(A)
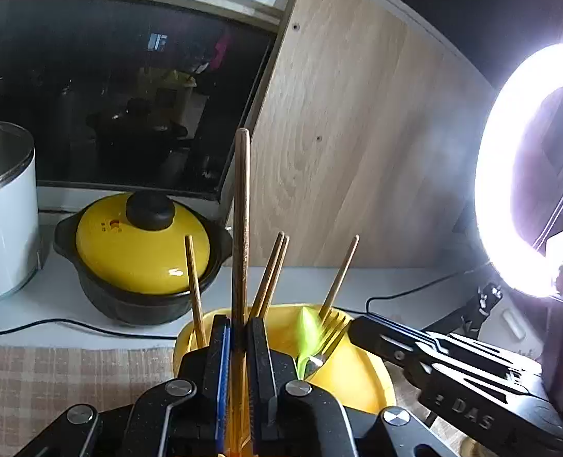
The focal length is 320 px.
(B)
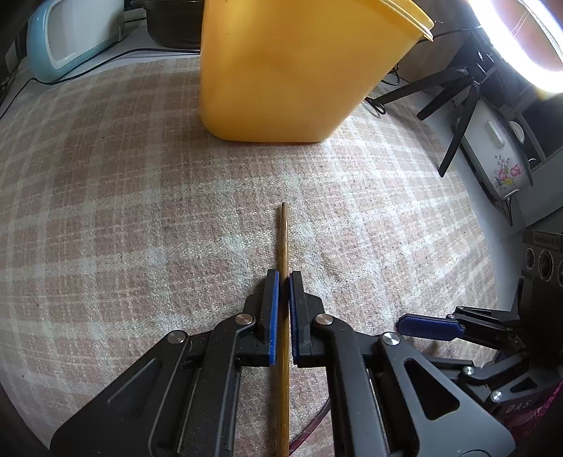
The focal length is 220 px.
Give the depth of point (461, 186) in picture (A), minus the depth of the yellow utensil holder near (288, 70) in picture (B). 50.1cm.
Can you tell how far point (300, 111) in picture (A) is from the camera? Approximately 36.1cm.
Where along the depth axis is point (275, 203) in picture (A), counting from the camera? Approximately 41.9cm.
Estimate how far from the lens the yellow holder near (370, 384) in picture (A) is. Approximately 20.8cm.
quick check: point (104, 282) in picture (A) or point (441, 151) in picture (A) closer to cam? Point (104, 282) in picture (A).
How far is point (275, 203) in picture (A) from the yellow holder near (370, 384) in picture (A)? Approximately 26.7cm.
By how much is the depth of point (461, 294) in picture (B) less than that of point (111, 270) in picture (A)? 6.9cm.
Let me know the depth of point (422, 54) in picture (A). Approximately 38.4cm.
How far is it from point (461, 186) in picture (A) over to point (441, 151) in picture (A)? Approximately 13.9cm.
